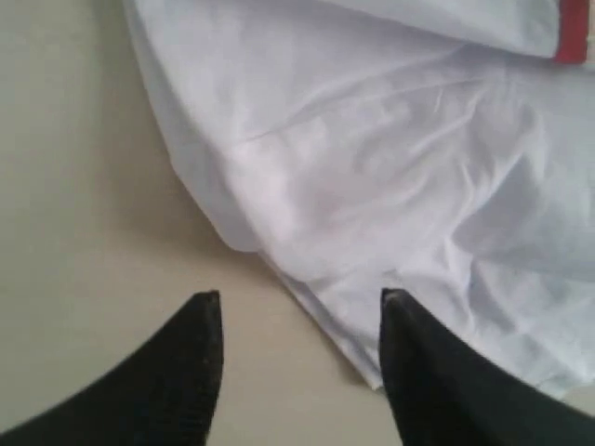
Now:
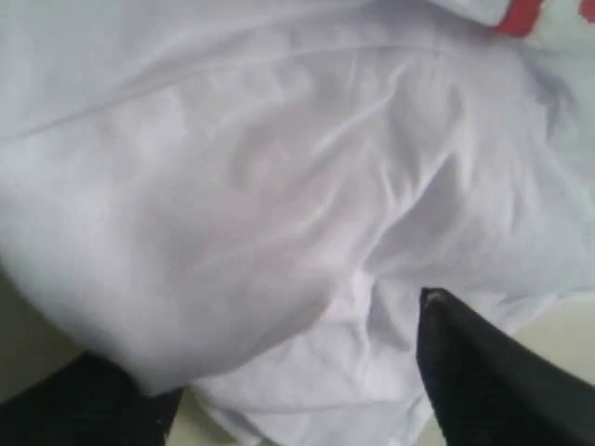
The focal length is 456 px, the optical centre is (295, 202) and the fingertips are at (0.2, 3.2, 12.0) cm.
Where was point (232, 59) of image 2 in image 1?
[356, 98]
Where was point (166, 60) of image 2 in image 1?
[316, 100]
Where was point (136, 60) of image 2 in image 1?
[298, 100]
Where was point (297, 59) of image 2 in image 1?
[398, 95]
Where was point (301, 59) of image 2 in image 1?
[401, 95]
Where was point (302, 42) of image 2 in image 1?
[401, 84]
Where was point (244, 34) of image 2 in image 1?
[363, 82]
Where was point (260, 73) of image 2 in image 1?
[373, 106]
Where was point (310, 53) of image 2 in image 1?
[408, 90]
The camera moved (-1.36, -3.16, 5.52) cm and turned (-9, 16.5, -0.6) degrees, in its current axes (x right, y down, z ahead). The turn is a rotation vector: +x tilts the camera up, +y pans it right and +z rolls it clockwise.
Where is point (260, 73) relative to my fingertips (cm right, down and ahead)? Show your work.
In image 1: (373, 106)
Lens distortion: small
Corrected for the turn = (373, 106) rotated by (9, -16.5, 0.6) degrees = (242, 29)
Shift in y = 29 - 73 = -44 px
Pixels from centre = 29 - 202 = -173 px
Depth = (focal length * move down - pixels from centre * move ahead) / shift = (456 * (-3.16) - (-173) * 5.52) / (-44) = (-1440.96 - (-954.96)) / (-44) = -486 / (-44) = 11.0 cm
Right of the camera = (x - centre x) * depth / focal length = (260 - 295) * 11.0 / 456 = -0.8 cm
Down from the camera = (y - centre y) * depth / focal length = (73 - 202) * 11.0 / 456 = -3.1 cm
Offset = (right, down, depth) - fingertips = (-0.8, -3.1, 11.0) - (0.2, 3.2, 12.0) = (-1.0, -6.3, -1.0) cm
If I closed now, would that point be between the fingertips? no
